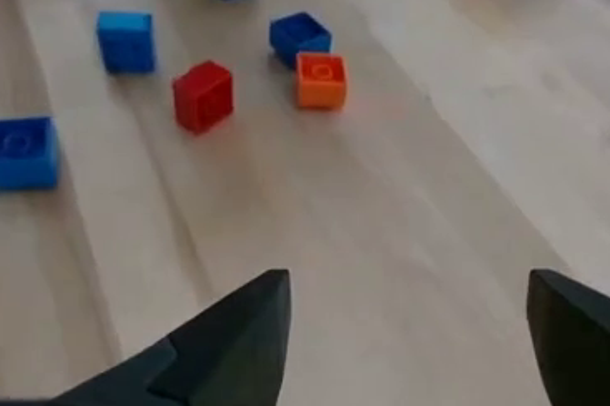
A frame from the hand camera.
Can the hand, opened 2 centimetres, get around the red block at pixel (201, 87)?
No
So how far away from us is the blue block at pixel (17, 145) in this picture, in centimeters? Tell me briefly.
Approximately 27.6 centimetres.
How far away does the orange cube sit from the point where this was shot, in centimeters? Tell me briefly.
Roughly 35.5 centimetres from the viewpoint.
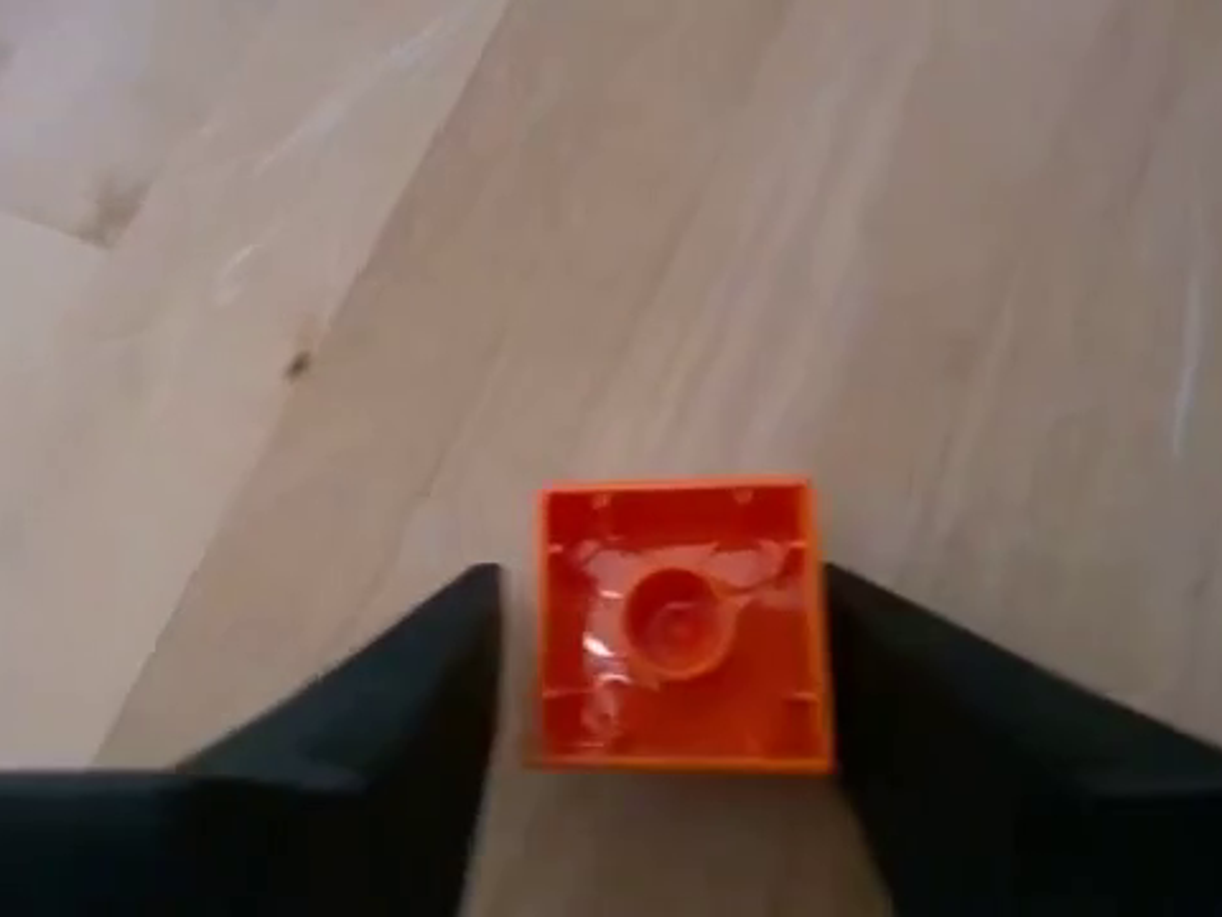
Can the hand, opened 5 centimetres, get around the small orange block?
Yes
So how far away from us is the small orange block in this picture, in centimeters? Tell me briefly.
Approximately 8.8 centimetres.
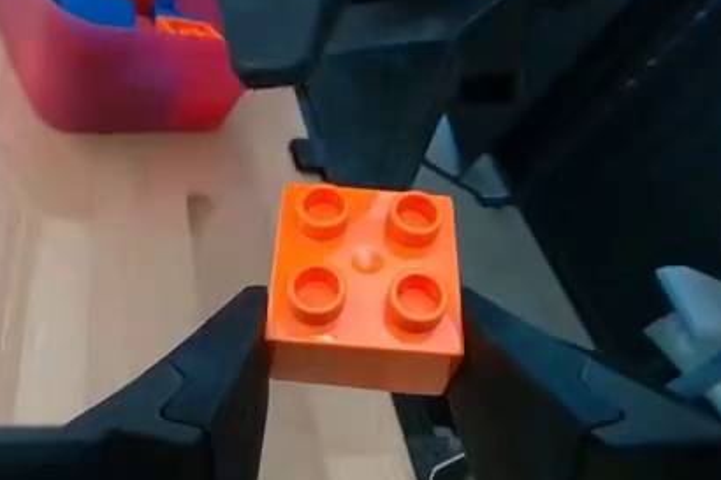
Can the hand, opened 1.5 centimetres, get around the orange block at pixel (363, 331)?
No
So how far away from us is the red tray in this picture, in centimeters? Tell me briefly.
Approximately 26.9 centimetres.
